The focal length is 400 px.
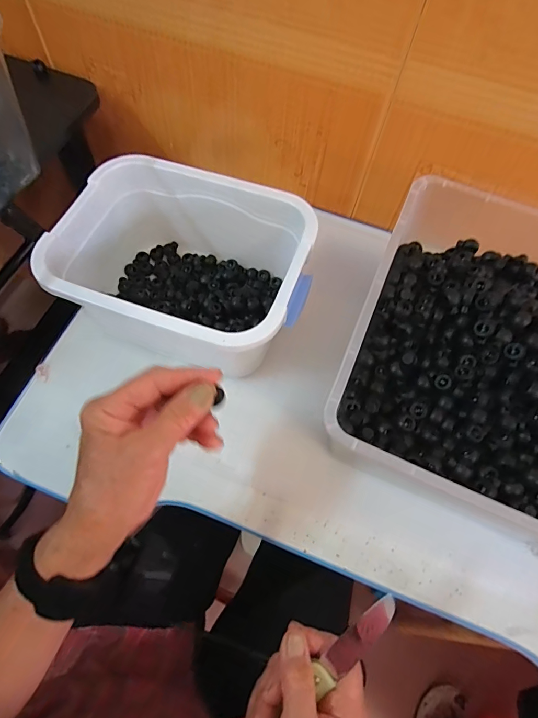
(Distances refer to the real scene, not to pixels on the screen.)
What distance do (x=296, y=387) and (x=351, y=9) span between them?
37.4 cm

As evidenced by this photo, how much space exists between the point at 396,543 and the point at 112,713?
0.317m

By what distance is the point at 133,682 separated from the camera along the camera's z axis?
40.0cm

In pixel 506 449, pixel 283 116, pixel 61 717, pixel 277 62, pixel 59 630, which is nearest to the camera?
pixel 59 630

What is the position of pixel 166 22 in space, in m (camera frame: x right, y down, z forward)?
(-0.117, -0.378, 0.448)

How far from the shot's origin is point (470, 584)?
39.2 centimetres

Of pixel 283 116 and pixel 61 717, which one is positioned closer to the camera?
pixel 61 717

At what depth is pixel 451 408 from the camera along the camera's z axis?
0.352m

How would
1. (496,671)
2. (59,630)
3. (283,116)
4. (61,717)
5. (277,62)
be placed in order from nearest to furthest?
1. (59,630)
2. (61,717)
3. (277,62)
4. (283,116)
5. (496,671)

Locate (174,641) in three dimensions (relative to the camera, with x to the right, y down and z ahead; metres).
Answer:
(-0.109, 0.324, 0.447)

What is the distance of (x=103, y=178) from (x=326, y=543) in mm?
449

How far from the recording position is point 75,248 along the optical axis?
41.8 cm

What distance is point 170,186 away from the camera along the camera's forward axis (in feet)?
1.461

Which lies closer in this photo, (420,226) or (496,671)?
(420,226)

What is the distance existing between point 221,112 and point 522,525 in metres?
0.592

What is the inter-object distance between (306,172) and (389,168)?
111 mm

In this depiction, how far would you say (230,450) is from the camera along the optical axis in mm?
429

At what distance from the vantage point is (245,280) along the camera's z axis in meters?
0.502

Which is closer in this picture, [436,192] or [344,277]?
[436,192]

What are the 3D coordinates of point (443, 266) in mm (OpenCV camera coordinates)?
(168, -89, 390)

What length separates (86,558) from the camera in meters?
0.248

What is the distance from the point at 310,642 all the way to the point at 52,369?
0.388 meters

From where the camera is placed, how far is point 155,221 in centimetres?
53.1
